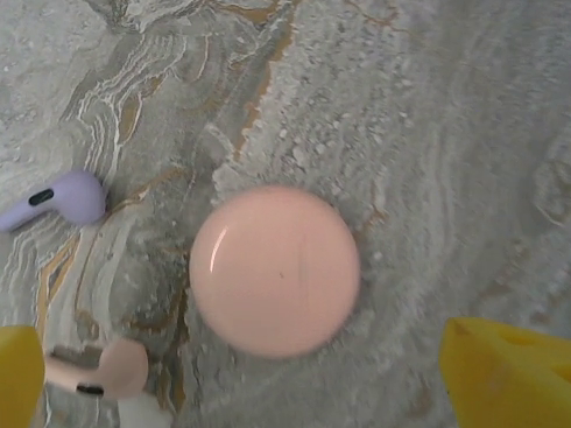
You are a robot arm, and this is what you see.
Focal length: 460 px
Which side should I shove the lavender earbud at (76, 196) from, right or left, so it slides out of the frame across the more distant side edge?
1) right 2) left
Answer: 2
Of the lavender earbud at (76, 196) or the pale pink disc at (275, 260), which one would someone be wrong to call the one on the right in this photo?
1) the pale pink disc 2) the lavender earbud
Answer: 2
